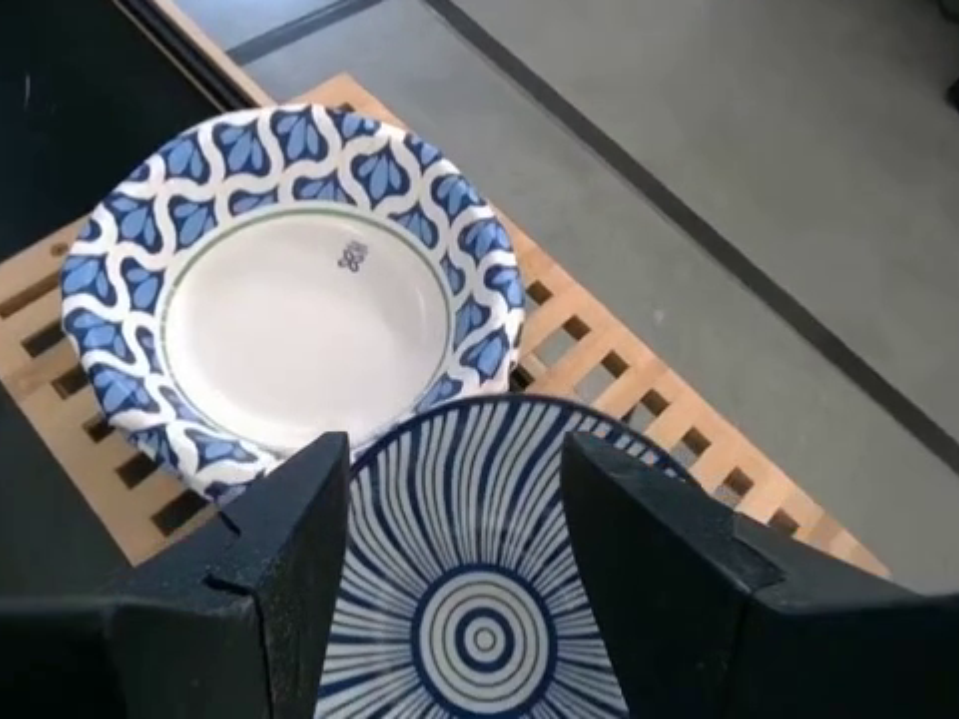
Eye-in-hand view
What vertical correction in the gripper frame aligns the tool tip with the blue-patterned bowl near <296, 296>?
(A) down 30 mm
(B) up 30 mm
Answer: (A) down 30 mm
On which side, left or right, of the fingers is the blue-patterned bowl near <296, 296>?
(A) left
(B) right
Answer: (A) left
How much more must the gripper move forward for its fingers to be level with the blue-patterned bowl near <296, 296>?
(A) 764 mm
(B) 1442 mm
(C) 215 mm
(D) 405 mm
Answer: (C) 215 mm
